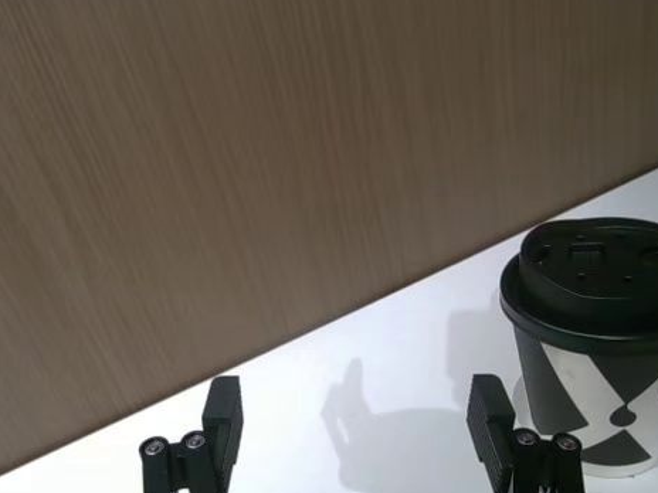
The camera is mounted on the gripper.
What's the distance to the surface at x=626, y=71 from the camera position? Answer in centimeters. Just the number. 49.1
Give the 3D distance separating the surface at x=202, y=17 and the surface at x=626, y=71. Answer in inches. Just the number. 14.7
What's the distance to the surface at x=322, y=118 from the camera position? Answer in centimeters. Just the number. 37.7
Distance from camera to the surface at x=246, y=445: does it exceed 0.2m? yes
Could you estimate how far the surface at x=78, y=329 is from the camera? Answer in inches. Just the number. 13.7
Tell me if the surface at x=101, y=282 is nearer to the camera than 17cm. no
